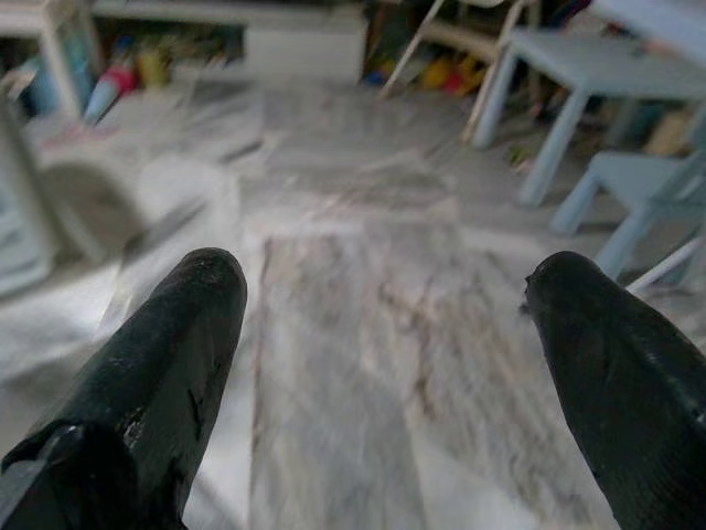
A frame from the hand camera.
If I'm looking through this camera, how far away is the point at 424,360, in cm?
101.0 cm
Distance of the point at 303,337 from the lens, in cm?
101.3 cm
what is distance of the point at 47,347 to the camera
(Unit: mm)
923 mm
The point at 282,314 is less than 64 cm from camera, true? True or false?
false
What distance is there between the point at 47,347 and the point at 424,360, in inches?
31.2 in
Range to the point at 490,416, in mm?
927 mm
